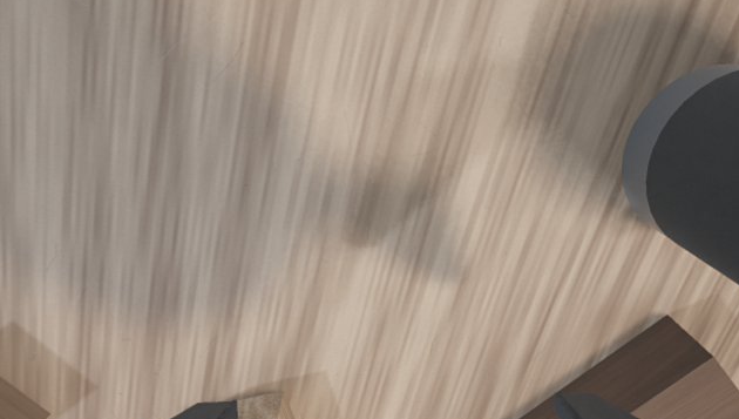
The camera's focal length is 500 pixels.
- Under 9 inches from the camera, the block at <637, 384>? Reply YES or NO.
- YES.
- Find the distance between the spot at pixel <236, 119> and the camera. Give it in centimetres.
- Close to 14.9 centimetres.
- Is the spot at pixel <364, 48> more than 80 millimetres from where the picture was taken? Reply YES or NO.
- YES.
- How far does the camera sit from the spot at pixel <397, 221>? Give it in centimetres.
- The spot at pixel <397, 221> sits about 15.9 centimetres away.
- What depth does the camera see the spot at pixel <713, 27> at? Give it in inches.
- Somewhere near 5.6 inches.
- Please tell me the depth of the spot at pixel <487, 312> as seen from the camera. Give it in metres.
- Maybe 0.170 metres.
